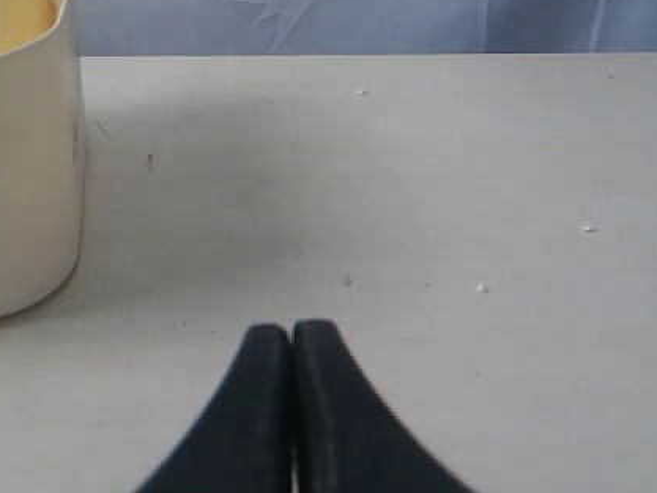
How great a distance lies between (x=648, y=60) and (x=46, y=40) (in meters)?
0.55

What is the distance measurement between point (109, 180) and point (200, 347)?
0.560ft

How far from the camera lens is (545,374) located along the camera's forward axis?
0.39 metres

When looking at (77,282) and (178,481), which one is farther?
(77,282)

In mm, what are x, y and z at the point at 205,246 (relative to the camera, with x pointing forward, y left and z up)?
(453, 72, 0)

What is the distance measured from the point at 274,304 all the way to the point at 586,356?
6.18 inches

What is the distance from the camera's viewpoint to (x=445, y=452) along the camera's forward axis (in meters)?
0.35

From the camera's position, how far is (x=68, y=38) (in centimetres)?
37.1

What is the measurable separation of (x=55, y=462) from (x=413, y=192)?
274 millimetres

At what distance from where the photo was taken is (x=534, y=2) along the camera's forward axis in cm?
79.3

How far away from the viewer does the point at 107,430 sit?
0.35 m

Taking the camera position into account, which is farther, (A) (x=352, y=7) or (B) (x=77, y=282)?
(A) (x=352, y=7)

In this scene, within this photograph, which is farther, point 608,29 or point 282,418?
point 608,29

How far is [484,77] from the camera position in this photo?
2.154ft

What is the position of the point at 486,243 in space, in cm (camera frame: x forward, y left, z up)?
(46.7, -9.3, 0.2)

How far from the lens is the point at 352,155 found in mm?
545

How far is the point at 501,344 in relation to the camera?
400 millimetres

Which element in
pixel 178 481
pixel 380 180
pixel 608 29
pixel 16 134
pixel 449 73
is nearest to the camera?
pixel 178 481

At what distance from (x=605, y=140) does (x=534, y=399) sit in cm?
26.9

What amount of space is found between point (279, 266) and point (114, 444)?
0.462 ft

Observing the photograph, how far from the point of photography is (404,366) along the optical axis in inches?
15.18

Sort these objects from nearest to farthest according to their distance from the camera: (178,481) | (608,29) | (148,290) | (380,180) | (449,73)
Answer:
(178,481), (148,290), (380,180), (449,73), (608,29)

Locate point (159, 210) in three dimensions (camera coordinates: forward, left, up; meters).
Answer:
(0.482, 0.106, 0.023)
